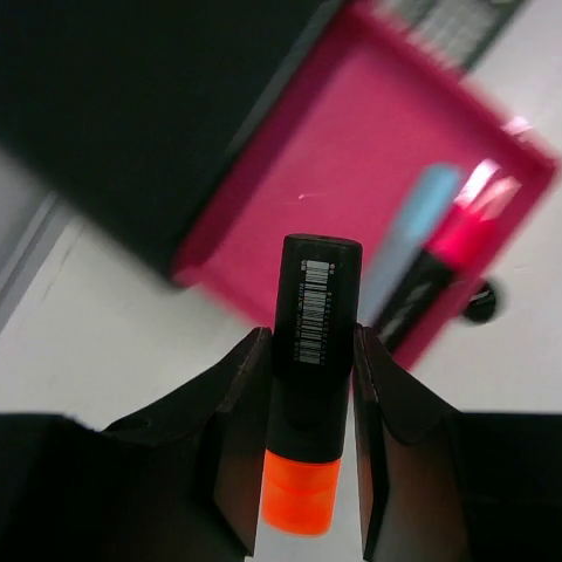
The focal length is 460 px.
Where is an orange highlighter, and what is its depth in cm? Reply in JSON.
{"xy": [320, 268], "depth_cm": 13.7}
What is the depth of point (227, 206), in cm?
25.5
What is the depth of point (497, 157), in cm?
25.7
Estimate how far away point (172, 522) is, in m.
0.062
